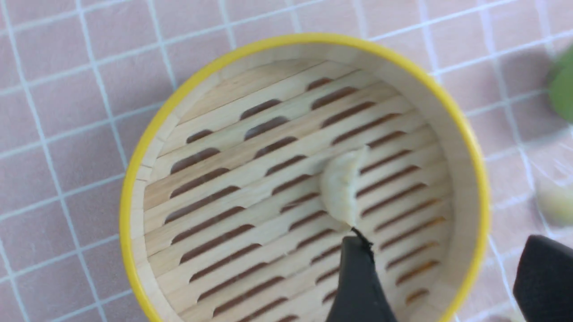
The camera is separated from pixel (419, 226) by 27 centimetres.
Of pixel (435, 37) and pixel (304, 275), nearest the camera position is pixel (304, 275).
Between pixel (302, 47) and pixel (19, 55), the one that lies farther from the camera is pixel (19, 55).
From where the picture was taken, pixel (427, 304) is about 25 centimetres away.
The estimated depth of pixel (423, 263) from the camera is 26 centimetres.
The real-world distance between pixel (302, 47) and pixel (19, 55) is approximately 20 centimetres.
